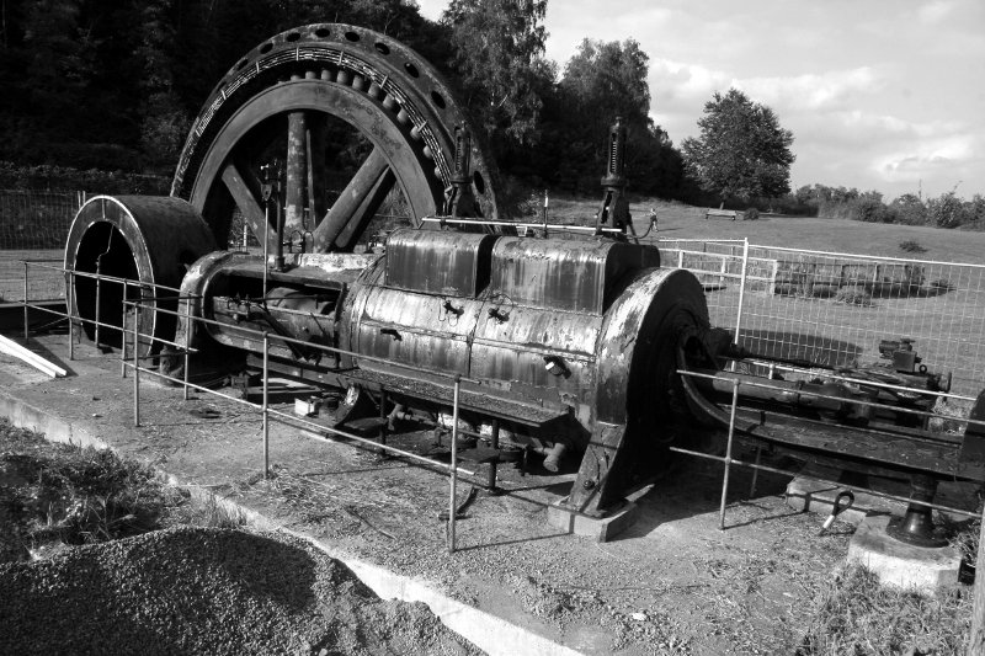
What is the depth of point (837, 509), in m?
4.551
